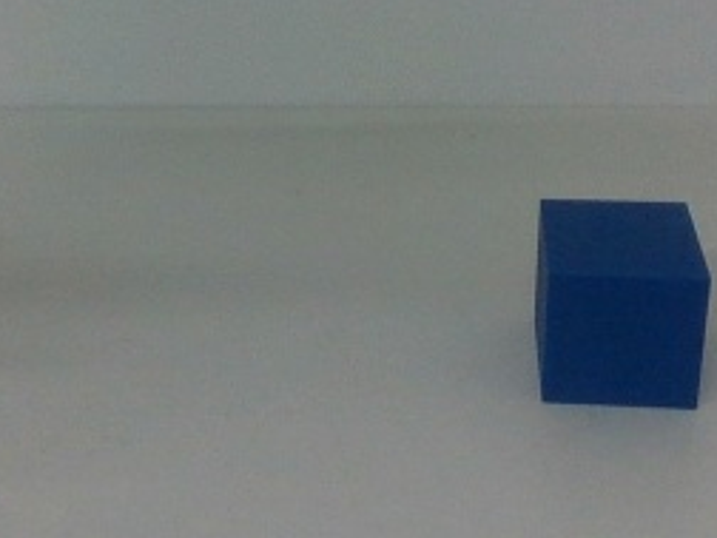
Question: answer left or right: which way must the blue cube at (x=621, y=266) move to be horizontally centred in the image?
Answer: left

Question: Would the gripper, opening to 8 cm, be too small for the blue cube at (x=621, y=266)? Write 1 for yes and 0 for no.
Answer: 0

